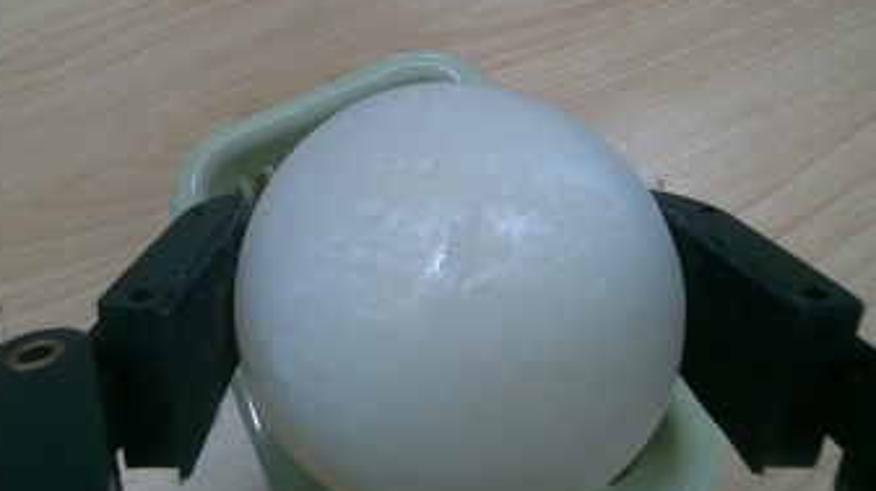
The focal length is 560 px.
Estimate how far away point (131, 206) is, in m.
0.163
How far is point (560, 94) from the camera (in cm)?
17.6
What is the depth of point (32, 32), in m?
0.188
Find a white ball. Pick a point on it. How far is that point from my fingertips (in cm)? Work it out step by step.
Where the fingertips would meet: at (438, 227), depth ≈ 11.2 cm
White ball: at (461, 310), depth ≈ 6.7 cm
Forward = object depth - fingertip depth = 6.7 - 11.2 = -4.5 cm
Right of the fingertips ≈ -0.2 cm
Down from the fingertips ≈ 0.7 cm
Straight-line distance = √(forward² + right² + down²) = √((-4.5)² + (-0.2)² + 0.7²) = 4.6 cm
